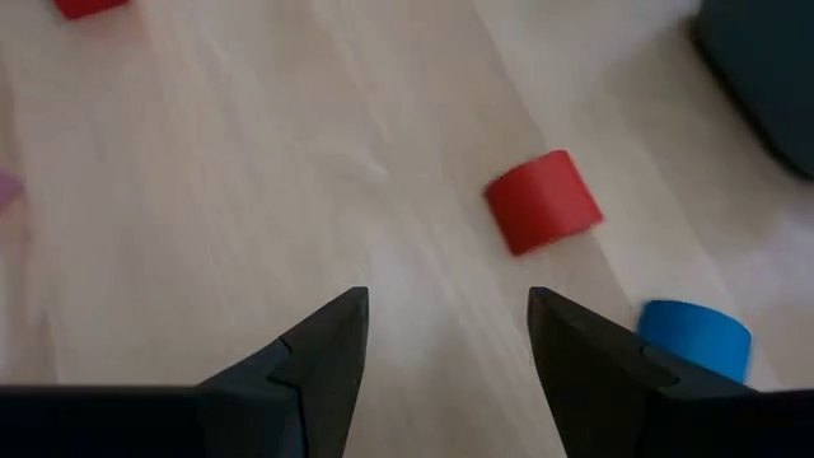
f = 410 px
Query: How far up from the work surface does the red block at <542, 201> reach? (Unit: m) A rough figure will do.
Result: 0.02 m
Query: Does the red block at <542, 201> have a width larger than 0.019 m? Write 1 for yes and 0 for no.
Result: 1
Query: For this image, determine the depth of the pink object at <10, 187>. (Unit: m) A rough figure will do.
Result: 0.13 m
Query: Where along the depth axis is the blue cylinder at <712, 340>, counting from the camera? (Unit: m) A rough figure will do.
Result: 0.14 m
